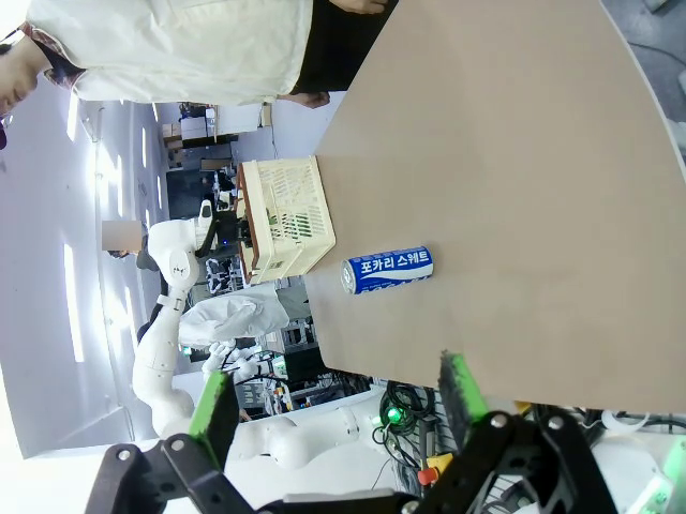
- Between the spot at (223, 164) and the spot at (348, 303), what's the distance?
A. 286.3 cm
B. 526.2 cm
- B
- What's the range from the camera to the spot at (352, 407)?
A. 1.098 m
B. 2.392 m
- A
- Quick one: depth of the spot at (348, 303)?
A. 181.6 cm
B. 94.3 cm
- B
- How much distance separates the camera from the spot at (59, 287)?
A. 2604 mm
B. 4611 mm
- A
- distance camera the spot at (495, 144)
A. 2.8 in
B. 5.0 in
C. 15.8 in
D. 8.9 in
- C
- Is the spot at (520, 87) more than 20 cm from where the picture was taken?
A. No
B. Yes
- B
